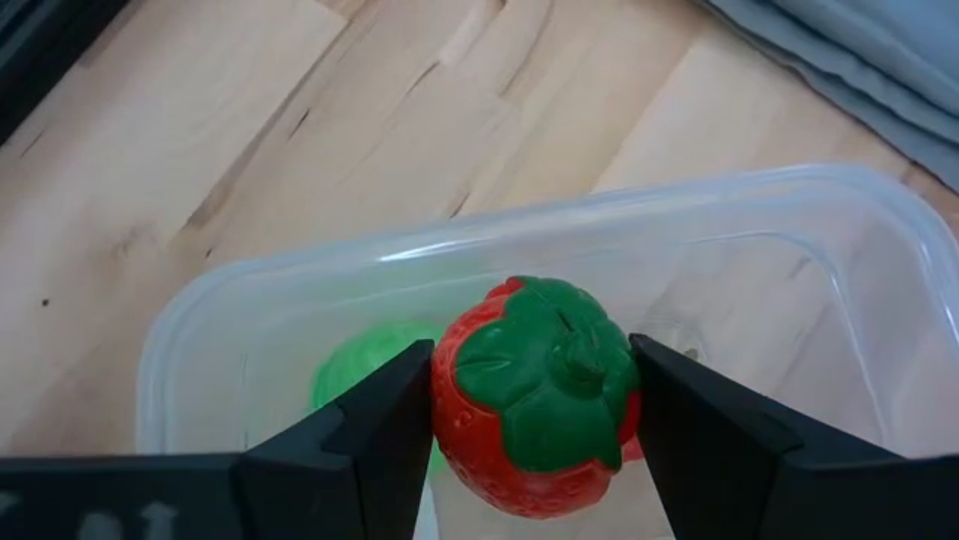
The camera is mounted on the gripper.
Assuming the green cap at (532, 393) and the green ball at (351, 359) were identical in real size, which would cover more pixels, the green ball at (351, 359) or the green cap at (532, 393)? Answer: The green cap
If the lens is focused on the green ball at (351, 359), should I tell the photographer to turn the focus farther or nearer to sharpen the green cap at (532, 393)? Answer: Nearer
